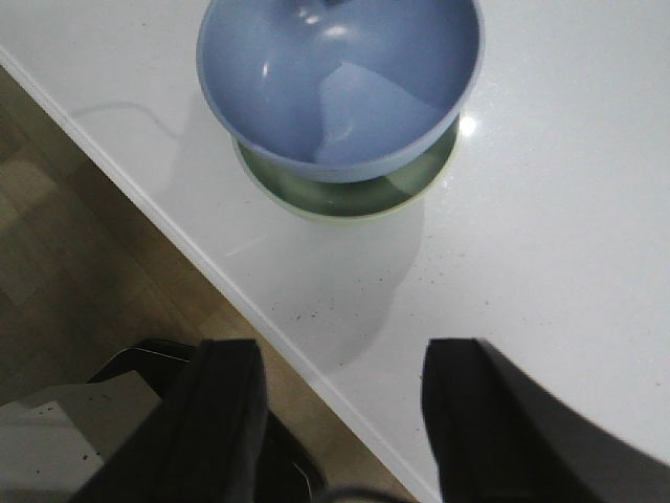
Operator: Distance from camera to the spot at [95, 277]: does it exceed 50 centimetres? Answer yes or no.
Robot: Yes
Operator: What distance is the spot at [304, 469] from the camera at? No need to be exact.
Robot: Close to 97 centimetres.
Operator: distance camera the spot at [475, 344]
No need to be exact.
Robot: 11 centimetres, roughly.
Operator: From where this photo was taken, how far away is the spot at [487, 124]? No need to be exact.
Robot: It's roughly 36 centimetres from the lens.
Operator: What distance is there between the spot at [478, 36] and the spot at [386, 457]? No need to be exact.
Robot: That's roughly 23 centimetres.
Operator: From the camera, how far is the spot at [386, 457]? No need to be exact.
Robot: 30 centimetres, roughly.
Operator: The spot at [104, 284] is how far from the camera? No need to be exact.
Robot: 125 centimetres, roughly.
